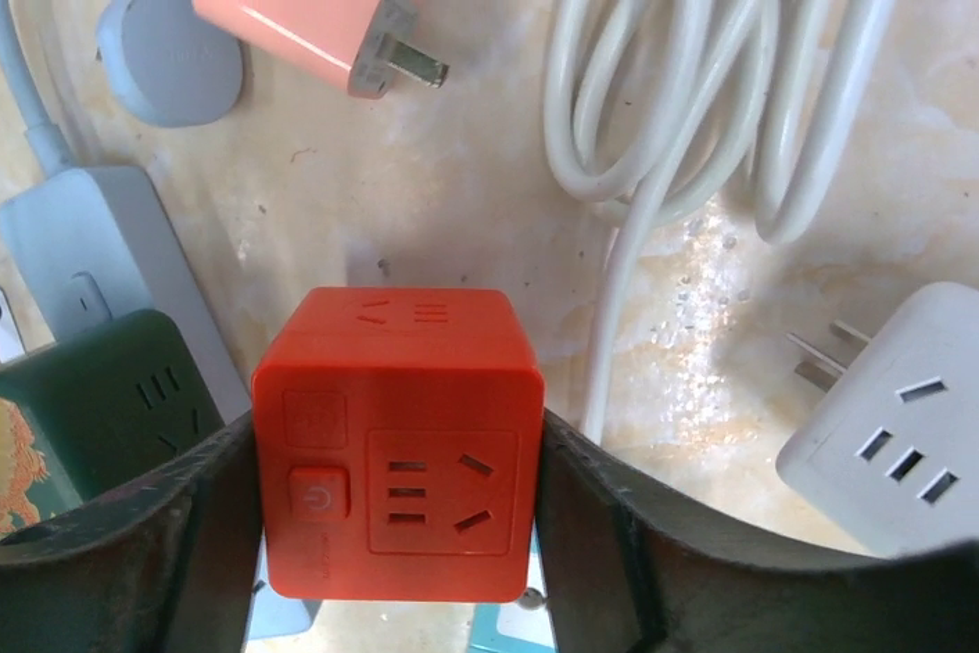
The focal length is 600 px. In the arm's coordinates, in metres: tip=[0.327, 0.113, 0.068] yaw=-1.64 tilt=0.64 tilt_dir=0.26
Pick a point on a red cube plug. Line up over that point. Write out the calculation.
Red cube plug: at (397, 458)
Spot straight below the gripper: (401, 419)
Gap right in the image ≈ 0.006 m
Gap up in the image ≈ 0.003 m
Image right, in the arm's axes = (cos(yaw), sin(yaw)) = (cos(-1.64), sin(-1.64)) = (-0.069, -0.998)
Image up, in the arm's axes = (-sin(yaw), cos(yaw)) = (0.998, -0.069)
Move = gap right × image right + gap up × image up = 0.006 × (-0.069, -0.998) + 0.003 × (0.998, -0.069) = (0.003, -0.006) m
Goal = tip + move = (0.327, 0.113) + (0.003, -0.006) = (0.330, 0.107) m
Distance to move = √(0.003² + (-0.006)²) = 0.007 m
Lined up to begin with (within 0.02 m)? 0.007 < 0.02, so yes
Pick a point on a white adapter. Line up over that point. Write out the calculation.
White adapter: at (897, 418)
Spot straight below the gripper: (401, 419)
Gap right in the image ≈ 0.108 m
Gap up in the image ≈ 0.009 m
Image right, in the arm's axes = (cos(yaw), sin(yaw)) = (cos(-1.64), sin(-1.64)) = (-0.069, -0.998)
Image up, in the arm's axes = (-sin(yaw), cos(yaw)) = (0.998, -0.069)
Move = gap right × image right + gap up × image up = 0.108 × (-0.069, -0.998) + 0.009 × (0.998, -0.069) = (0.002, -0.108) m
Goal = tip + move = (0.327, 0.113) + (0.002, -0.108) = (0.329, 0.005) m
Distance to move = √(0.002² + (-0.108)²) = 0.108 m
Lined up to begin with (within 0.02 m)? 0.108 ≥ 0.02, so no
